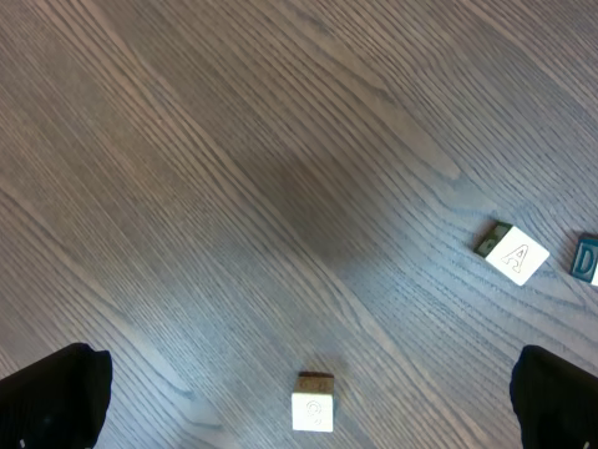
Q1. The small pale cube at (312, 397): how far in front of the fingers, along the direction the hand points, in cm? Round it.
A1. 14

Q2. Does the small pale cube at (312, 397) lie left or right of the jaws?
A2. right

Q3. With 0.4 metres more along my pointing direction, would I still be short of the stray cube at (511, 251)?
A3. No

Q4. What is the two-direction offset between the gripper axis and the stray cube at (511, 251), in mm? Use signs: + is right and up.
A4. [+146, -63]

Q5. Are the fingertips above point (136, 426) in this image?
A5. Yes

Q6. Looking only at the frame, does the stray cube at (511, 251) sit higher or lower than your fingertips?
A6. Higher

